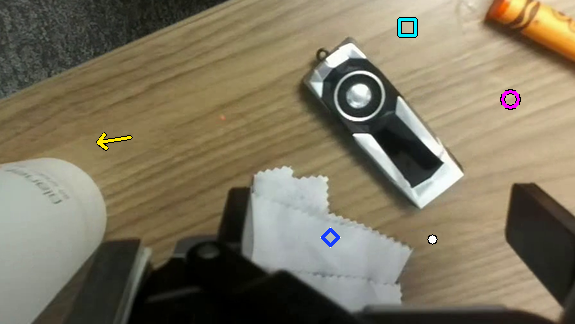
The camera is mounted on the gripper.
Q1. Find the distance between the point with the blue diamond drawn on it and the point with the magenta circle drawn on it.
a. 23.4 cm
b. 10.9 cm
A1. b. 10.9 cm

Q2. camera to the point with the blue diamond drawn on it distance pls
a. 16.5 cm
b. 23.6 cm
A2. b. 23.6 cm

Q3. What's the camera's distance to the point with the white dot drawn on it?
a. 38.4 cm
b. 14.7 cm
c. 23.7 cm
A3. c. 23.7 cm

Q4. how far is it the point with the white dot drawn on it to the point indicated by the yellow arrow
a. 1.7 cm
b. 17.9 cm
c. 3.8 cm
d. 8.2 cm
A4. b. 17.9 cm

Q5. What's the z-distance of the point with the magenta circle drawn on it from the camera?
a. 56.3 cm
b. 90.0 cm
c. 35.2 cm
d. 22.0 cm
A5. d. 22.0 cm

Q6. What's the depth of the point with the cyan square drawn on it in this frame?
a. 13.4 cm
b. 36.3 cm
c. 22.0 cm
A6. c. 22.0 cm

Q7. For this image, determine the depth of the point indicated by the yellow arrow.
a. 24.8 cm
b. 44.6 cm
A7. a. 24.8 cm

